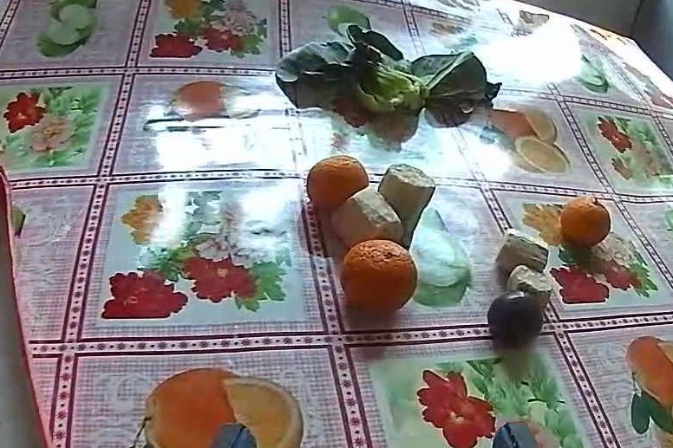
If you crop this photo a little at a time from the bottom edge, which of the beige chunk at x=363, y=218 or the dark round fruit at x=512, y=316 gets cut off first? the dark round fruit
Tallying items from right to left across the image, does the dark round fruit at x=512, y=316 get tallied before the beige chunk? yes
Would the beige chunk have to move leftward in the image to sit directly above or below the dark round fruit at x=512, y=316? no
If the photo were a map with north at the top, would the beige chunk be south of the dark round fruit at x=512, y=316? no
